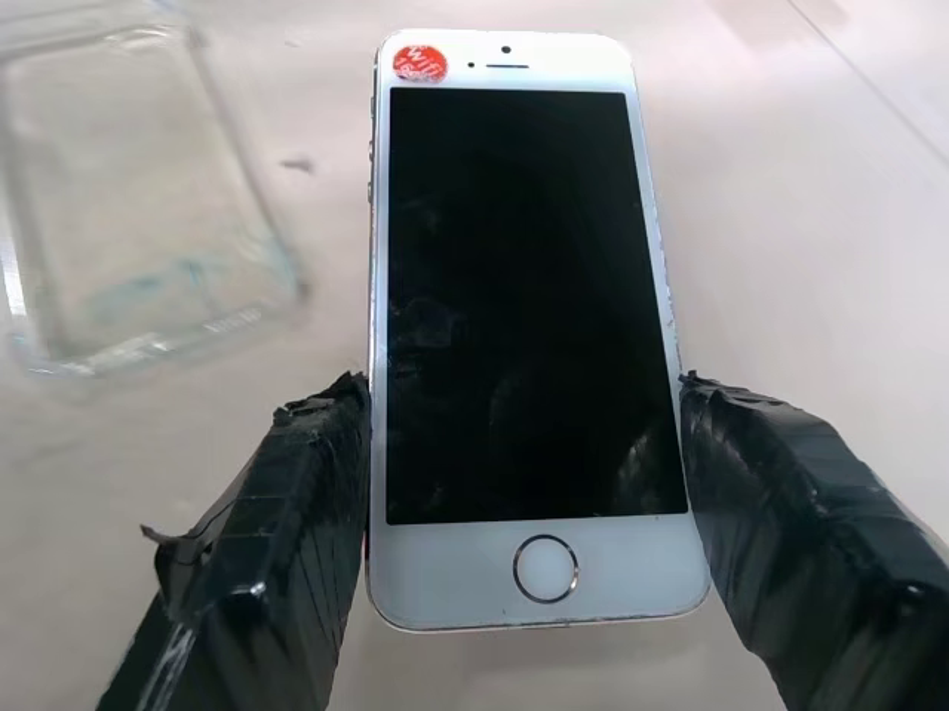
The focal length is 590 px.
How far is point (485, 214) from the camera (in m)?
0.11
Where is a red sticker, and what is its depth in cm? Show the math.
Pixel: (423, 61)
Edges: (393, 63), (447, 63)
Apparent size = 447 - 393 = 54 px
Actual size ~ 1.1 cm
Distance from the camera = focal length * actual size / apparent size = 590 * 1.1 / 54 = 12.0 cm
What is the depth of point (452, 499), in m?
0.10
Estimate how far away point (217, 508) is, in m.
0.07
